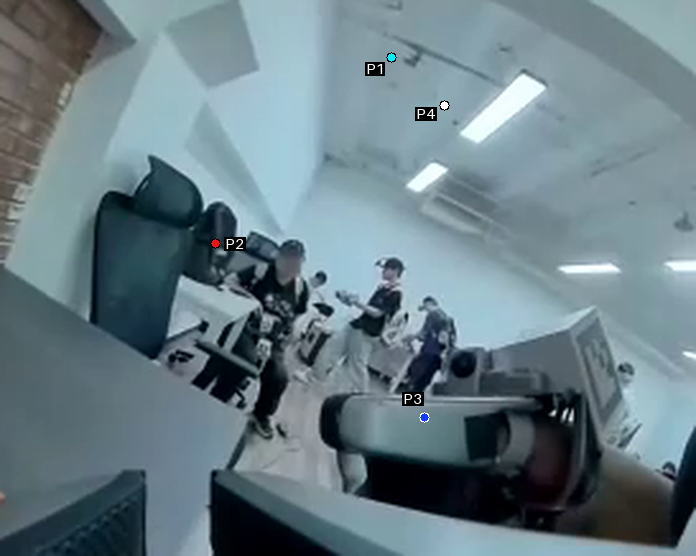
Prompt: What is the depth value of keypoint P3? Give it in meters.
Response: 0.17

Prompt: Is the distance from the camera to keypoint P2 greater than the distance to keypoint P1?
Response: nope

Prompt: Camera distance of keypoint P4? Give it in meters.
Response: 3.68

